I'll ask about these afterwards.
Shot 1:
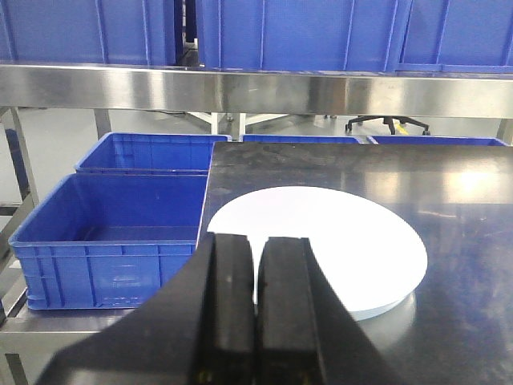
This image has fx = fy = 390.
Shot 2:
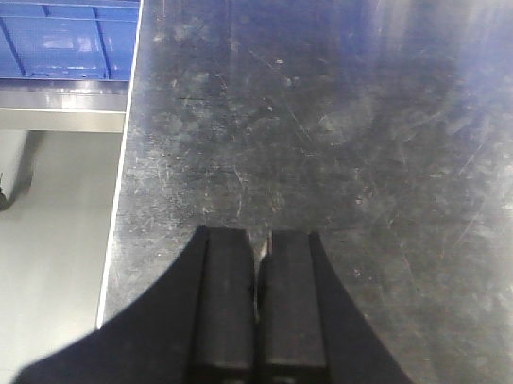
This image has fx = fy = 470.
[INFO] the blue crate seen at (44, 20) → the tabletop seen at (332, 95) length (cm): 53.3
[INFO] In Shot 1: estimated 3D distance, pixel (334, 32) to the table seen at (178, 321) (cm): 57.0
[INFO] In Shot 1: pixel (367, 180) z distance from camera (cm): 50.4
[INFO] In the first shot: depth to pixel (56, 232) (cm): 96.1
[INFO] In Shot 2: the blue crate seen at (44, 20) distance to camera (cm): 65.3
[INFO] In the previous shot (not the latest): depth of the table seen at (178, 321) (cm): 7.3
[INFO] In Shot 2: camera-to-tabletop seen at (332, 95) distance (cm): 29.6
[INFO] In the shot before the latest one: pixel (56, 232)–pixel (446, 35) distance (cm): 91.6
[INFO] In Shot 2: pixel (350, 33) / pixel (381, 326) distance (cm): 20.1
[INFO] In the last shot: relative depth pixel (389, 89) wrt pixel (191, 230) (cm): 6.6
